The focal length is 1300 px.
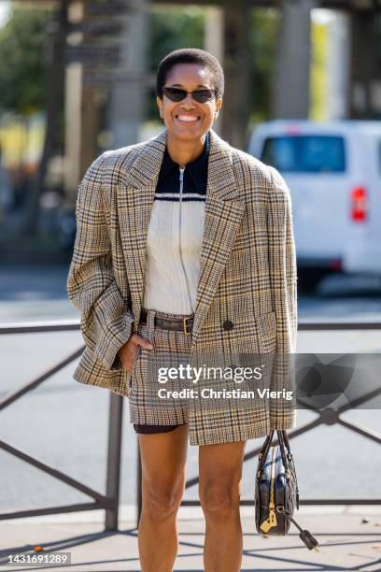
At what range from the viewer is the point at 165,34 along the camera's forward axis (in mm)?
55188

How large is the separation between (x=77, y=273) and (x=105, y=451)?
3507 millimetres

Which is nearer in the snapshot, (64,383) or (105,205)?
(105,205)

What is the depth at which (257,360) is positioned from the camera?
3.81m

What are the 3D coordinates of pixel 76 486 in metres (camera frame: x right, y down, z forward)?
(-0.47, 0.82, 5.29)

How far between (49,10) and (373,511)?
1683 inches

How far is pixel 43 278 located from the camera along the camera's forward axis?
692 inches

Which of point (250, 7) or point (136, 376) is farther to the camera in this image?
point (250, 7)

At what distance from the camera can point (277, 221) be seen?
3820mm

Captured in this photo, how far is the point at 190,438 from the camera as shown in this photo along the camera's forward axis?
376cm

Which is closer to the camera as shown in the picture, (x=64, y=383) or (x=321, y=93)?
(x=64, y=383)

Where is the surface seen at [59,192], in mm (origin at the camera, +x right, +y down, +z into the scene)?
(-4274, -3057, 42188)

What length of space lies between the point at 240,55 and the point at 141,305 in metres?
21.2

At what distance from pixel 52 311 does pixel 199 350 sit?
9.96 metres

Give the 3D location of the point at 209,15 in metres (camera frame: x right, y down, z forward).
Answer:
(0.52, -7.41, 35.50)

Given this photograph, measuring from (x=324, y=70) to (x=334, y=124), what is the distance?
53145mm

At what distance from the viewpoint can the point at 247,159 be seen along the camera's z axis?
392 cm

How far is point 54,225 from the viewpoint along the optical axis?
2517 cm

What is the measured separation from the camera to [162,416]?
3.80 meters

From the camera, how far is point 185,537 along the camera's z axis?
17.1 ft

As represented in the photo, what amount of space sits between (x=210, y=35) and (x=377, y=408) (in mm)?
30191

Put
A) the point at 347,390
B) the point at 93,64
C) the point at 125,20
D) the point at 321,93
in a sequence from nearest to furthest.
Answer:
the point at 347,390 < the point at 93,64 < the point at 125,20 < the point at 321,93

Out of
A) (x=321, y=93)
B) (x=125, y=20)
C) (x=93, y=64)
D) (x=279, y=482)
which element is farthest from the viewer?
(x=321, y=93)
